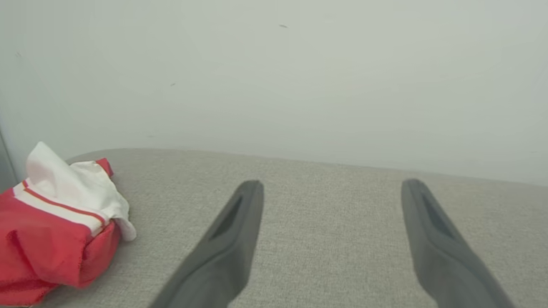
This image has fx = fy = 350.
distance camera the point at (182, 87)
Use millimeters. It's roughly 699mm from the lens.
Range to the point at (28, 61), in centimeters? 75.2cm.
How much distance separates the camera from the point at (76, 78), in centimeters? Around 74.3cm.
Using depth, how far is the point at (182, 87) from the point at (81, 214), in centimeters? About 43.7cm apart.
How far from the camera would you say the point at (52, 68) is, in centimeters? It's about 74.6cm away.
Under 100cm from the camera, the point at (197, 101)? Yes
